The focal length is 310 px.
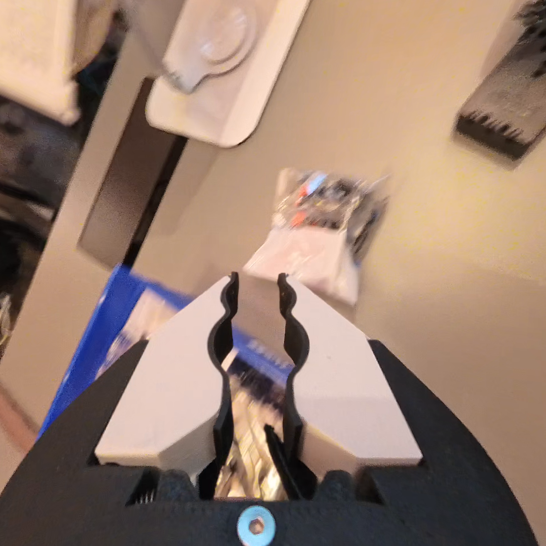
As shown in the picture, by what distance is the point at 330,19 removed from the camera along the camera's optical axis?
35.4 cm

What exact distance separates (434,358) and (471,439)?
0.729 ft

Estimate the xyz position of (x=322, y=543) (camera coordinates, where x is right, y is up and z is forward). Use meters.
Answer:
(0.008, -0.041, 0.043)

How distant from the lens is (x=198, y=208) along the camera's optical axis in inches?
14.86

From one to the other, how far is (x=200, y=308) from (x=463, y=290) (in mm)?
241

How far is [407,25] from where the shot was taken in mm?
323

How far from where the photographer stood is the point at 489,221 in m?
0.268

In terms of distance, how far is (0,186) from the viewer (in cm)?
155.9

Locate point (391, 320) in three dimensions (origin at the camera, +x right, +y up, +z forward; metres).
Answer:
(0.105, -0.045, 0.280)

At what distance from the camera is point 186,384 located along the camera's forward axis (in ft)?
0.246

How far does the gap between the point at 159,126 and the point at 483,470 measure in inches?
18.06

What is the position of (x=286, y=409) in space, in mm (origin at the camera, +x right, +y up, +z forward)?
(3, -34, 72)

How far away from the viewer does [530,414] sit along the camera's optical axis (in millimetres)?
232

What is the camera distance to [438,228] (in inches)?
11.06

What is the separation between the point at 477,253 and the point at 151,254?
1.132 ft

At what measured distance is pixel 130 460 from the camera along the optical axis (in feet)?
0.187

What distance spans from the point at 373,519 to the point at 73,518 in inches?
1.99
